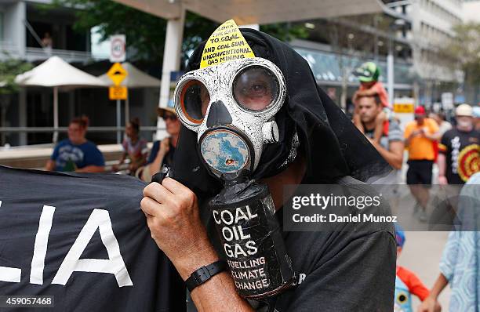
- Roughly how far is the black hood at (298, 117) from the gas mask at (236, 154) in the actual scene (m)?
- ~0.12 meters
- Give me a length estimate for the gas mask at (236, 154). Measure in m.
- ~0.40 meters
